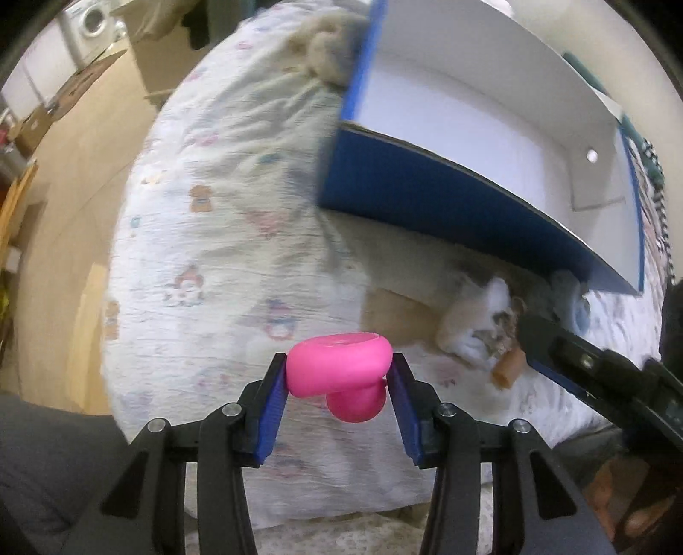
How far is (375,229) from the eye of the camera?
0.196 m

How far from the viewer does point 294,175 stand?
7.45 inches

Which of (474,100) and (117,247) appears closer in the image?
(117,247)

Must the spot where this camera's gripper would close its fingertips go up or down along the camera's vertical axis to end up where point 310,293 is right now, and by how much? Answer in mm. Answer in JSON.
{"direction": "up", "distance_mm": 33}

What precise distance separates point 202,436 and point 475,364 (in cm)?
19.6

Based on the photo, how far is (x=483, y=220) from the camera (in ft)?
0.453

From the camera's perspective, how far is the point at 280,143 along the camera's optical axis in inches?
7.74

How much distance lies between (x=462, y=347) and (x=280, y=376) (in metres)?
0.141

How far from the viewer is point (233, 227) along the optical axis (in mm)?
175

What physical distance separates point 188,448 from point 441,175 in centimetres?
14.1

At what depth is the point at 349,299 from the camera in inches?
7.07

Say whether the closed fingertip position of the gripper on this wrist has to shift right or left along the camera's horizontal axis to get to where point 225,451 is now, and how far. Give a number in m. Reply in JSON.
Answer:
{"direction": "left", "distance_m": 0.030}

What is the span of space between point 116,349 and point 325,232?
17.2cm

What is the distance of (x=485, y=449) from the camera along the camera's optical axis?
0.197 feet

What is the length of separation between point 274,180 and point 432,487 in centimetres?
27.3

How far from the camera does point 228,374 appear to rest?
0.491ft

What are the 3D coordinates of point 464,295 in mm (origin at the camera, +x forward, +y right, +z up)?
(200, 103, -4)

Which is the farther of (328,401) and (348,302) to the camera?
(348,302)

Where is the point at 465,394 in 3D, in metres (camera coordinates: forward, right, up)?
(0.178, 0.100, -0.081)

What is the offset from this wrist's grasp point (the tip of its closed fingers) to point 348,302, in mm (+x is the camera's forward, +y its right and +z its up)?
(49, 7, 27)

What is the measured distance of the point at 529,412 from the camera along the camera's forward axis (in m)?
0.187

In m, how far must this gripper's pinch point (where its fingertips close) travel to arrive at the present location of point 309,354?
0.033

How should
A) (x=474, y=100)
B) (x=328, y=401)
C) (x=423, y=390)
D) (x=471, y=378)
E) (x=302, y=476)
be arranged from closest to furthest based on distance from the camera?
(x=423, y=390), (x=328, y=401), (x=302, y=476), (x=471, y=378), (x=474, y=100)

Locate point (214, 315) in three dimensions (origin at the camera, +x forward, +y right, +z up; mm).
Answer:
(159, -82, -16)

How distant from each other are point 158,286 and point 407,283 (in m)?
0.179

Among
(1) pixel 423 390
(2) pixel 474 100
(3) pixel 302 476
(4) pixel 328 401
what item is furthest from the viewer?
(2) pixel 474 100

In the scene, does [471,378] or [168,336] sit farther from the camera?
[471,378]
